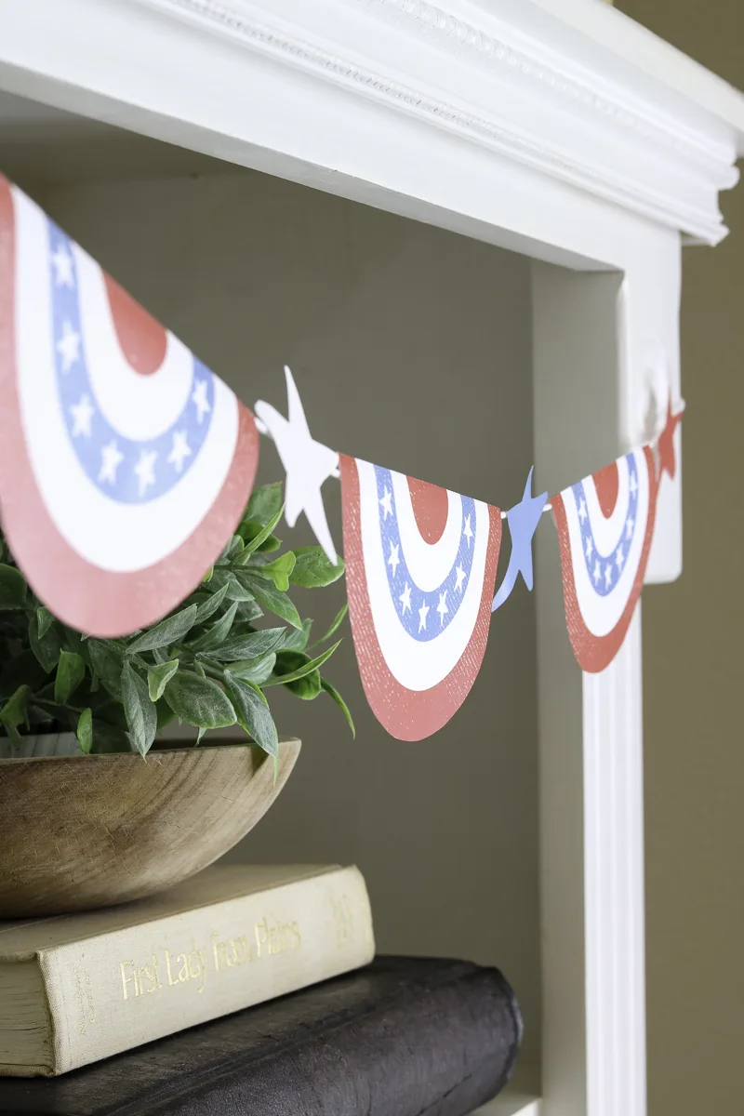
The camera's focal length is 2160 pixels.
Estimate the real-world distance between the book spine @ x=202, y=965 and the paper bunting medallion @ x=416, y=592. Answer in cm.
Answer:
17.7 centimetres
farther from camera: the red star cutout @ x=669, y=443 or the paper bunting medallion @ x=416, y=592?
Answer:
The red star cutout
How much distance separates the camera from the book spine @ x=202, y=965 (cm)?
Answer:
84.7 centimetres
Say which is nearer to the lens: the blue star cutout @ x=521, y=541 or the white star cutout @ x=300, y=463.
Answer:
The white star cutout
Tell me the distance between the white star cutout @ x=300, y=463 and the red star cutout @ x=669, y=443. Answer in cm.
Answer:
34.7 centimetres
Any idea how wide the book spine @ x=202, y=965 is (cm)?
Answer:
4.3 centimetres
